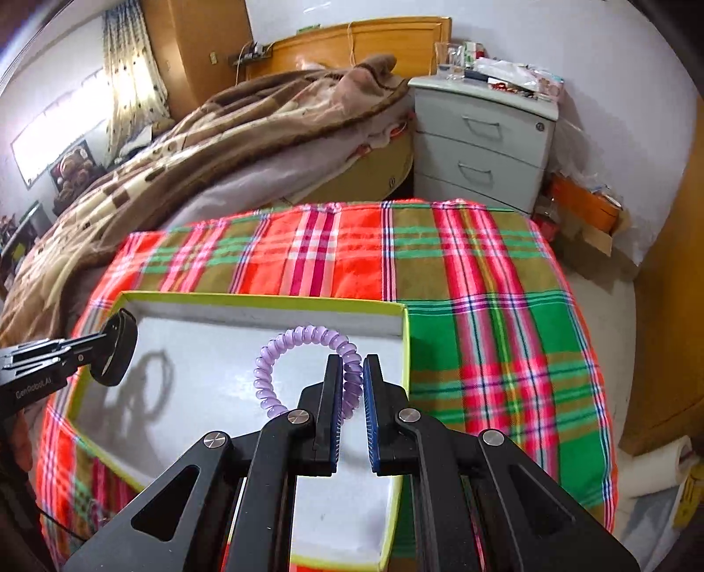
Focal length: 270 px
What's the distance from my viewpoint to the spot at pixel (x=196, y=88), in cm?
Somewhere near 117.6 centimetres.
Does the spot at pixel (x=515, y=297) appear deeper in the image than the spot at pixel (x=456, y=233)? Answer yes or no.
No.
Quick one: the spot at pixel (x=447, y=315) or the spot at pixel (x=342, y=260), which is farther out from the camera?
The spot at pixel (x=342, y=260) is the farther one.
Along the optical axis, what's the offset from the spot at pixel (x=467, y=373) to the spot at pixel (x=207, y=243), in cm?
Roughly 11.8 centimetres.
